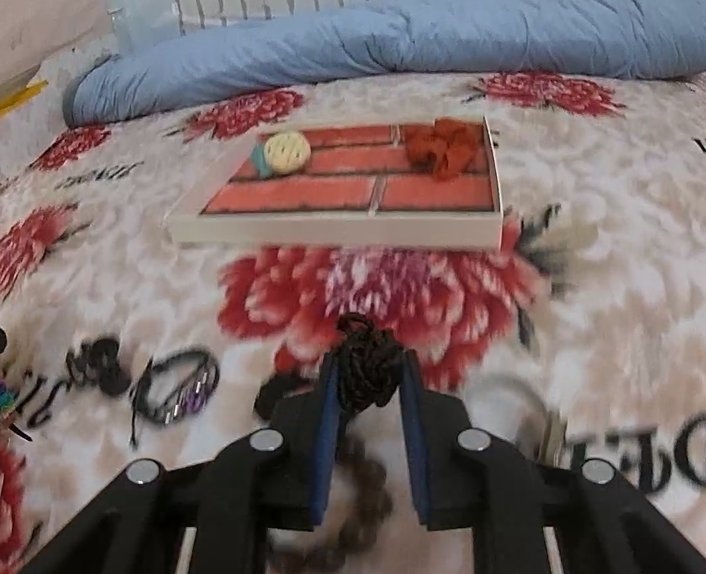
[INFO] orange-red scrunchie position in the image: (443, 145)
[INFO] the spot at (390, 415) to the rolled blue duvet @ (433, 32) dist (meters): 0.77
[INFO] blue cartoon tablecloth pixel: blue cartoon tablecloth not found
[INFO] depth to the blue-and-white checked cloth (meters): blue-and-white checked cloth not visible
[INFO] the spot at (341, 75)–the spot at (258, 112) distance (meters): 0.22
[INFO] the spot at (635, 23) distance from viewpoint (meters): 0.57
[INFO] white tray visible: yes
